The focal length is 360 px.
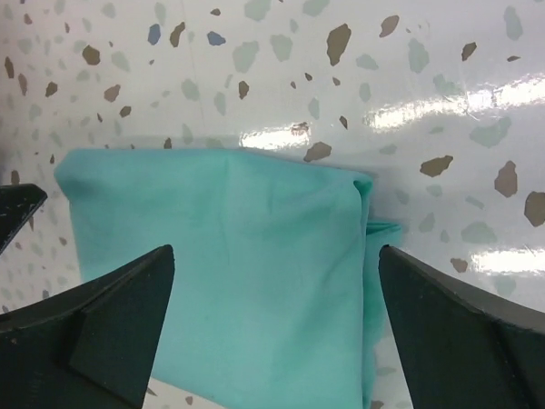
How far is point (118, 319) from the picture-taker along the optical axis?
0.10 m

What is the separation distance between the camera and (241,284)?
0.854 ft

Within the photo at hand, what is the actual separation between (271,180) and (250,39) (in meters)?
0.10

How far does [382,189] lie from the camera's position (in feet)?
0.77

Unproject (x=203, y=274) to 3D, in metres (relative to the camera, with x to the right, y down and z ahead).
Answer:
(-0.053, 0.054, 0.275)

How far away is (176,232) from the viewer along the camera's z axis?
10.98 inches

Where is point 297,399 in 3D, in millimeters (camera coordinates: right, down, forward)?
(18, 139, 250)

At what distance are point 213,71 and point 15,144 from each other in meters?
0.25

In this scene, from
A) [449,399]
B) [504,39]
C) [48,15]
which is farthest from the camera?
[48,15]

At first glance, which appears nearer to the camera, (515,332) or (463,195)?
(515,332)

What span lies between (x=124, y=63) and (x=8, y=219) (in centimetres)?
15.9

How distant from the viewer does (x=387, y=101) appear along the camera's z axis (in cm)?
22.5

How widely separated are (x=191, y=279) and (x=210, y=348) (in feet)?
0.19

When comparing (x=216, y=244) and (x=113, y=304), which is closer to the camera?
(x=113, y=304)

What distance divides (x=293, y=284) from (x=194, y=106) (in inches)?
6.15

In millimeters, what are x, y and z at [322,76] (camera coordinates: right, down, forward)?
(34, -85, 238)

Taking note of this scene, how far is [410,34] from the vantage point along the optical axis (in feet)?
0.70

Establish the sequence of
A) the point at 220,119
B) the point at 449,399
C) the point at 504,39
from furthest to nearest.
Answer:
the point at 220,119
the point at 504,39
the point at 449,399

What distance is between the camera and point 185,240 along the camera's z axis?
27.8 cm

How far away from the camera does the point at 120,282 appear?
3.99 inches

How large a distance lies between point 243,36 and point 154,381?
0.33 m

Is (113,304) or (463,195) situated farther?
(463,195)

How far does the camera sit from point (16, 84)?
1.171ft
